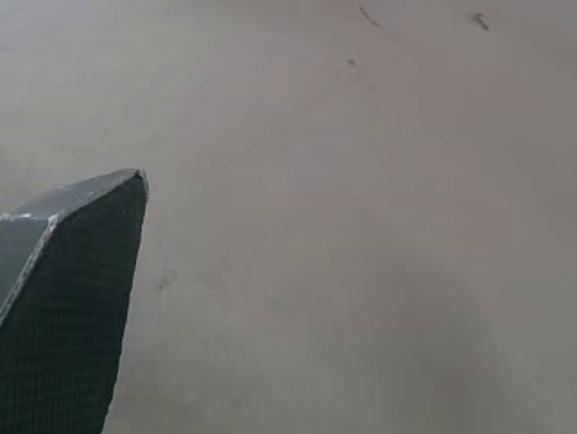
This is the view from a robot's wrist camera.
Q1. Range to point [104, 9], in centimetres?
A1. 19 centimetres from the camera.

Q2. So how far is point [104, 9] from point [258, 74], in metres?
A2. I'd say 0.05 metres.

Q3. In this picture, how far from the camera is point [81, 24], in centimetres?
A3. 18 centimetres, roughly.

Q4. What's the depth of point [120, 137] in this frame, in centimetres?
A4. It's 16 centimetres away.

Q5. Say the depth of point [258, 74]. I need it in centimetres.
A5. Close to 18 centimetres.

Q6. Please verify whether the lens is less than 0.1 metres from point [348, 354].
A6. no

